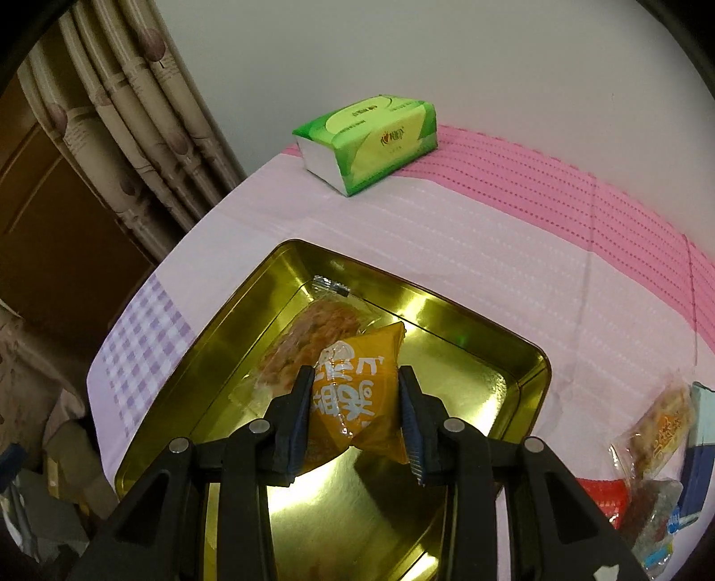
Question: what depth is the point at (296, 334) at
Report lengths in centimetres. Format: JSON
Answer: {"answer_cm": 16.7}

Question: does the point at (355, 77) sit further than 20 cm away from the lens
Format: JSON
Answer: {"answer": true}

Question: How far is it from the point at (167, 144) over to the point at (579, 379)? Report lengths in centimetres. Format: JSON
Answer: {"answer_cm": 97.9}

